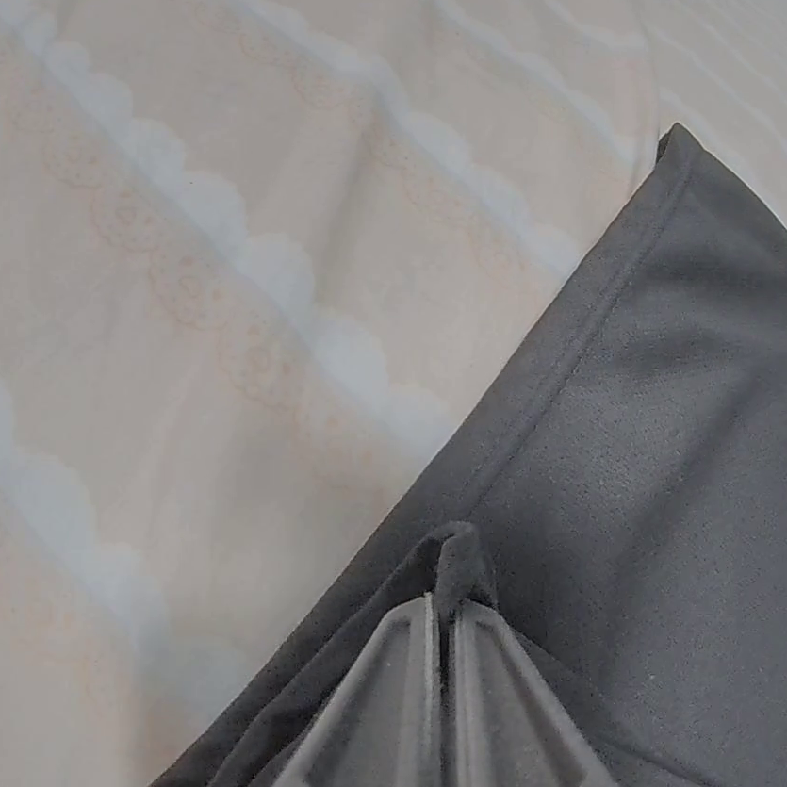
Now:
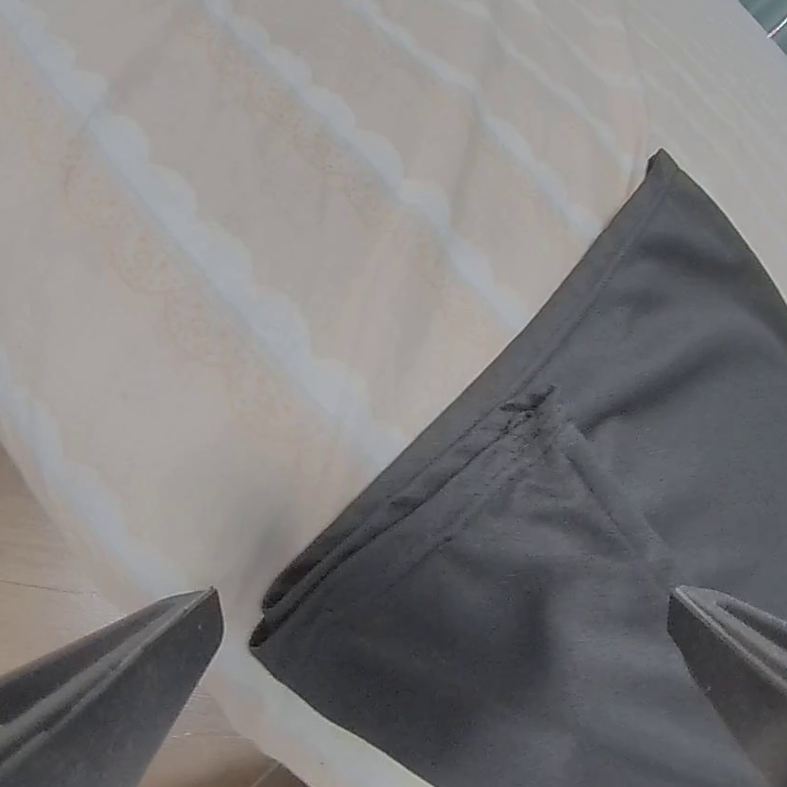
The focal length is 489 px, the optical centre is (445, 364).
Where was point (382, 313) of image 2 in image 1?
[193, 467]
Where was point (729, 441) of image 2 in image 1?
[773, 555]
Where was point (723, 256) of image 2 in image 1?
[768, 268]
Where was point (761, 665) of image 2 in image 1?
on the gripper
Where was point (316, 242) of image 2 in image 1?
[101, 367]
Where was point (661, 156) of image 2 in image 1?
[677, 135]
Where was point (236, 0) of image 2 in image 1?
[62, 23]
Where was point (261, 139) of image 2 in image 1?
[47, 216]
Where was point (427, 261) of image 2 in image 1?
[272, 367]
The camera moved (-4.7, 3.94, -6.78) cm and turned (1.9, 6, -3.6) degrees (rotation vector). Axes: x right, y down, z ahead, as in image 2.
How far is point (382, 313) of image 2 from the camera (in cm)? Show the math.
Same point in image 1: (193, 467)
Lens distortion: too large to triangulate
Depth ≈ 16.2 cm
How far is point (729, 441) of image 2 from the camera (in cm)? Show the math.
Same point in image 1: (773, 555)
Lens distortion: too large to triangulate
Depth ≈ 22.0 cm
